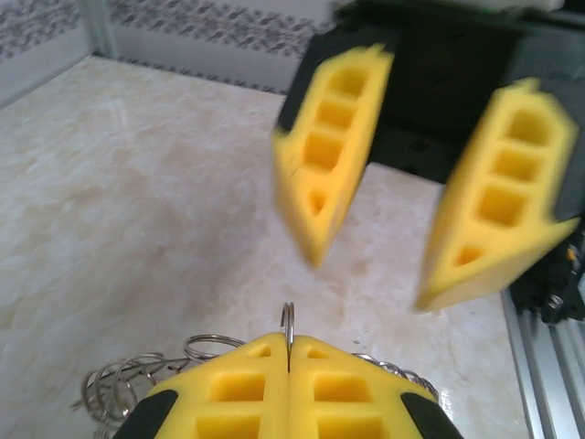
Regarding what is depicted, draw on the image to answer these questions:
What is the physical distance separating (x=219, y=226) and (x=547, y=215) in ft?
1.157

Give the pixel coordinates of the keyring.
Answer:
[289,322]

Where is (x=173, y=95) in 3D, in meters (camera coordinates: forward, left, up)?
(0.603, 0.191, 0.214)

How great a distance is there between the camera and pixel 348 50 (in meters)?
0.110

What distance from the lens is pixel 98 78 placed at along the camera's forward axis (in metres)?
0.622

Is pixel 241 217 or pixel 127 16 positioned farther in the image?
pixel 127 16

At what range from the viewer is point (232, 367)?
7.3 cm

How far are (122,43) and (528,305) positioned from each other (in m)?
0.825

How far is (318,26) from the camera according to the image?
0.618 meters

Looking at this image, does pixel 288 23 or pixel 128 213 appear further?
pixel 288 23

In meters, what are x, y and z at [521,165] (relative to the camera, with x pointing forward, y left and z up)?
(0.093, -0.062, 0.015)

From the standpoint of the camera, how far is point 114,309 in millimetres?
327

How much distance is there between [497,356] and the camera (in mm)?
331

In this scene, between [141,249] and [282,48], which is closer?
[141,249]

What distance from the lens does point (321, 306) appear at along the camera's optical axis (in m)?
0.350

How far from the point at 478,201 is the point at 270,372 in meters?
0.066

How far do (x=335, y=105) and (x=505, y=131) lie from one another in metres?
0.047

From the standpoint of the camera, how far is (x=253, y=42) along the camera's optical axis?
66.4 cm
